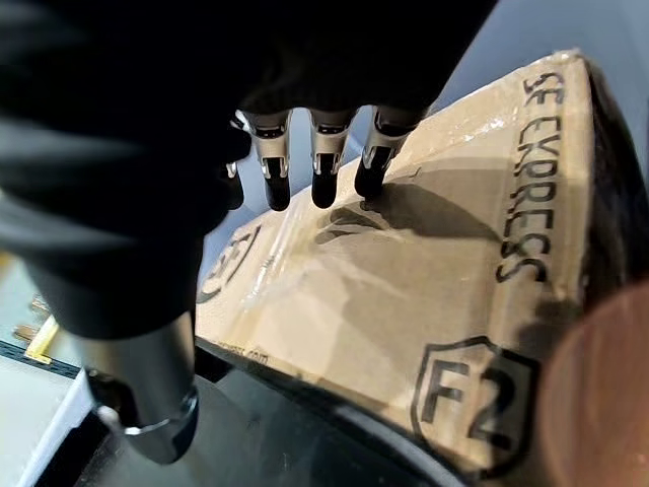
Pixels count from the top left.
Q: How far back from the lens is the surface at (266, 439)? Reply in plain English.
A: Somewhere near 0.120 m.
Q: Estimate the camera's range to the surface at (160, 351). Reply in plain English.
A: That's 0.062 m.
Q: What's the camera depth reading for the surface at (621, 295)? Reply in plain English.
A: Looks like 0.072 m.
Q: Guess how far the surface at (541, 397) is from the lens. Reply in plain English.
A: I'd say 0.062 m.
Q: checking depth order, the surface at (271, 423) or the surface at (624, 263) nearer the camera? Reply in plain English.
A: Looks like the surface at (624, 263).
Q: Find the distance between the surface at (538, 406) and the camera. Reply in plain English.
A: I'd estimate 0.062 m.
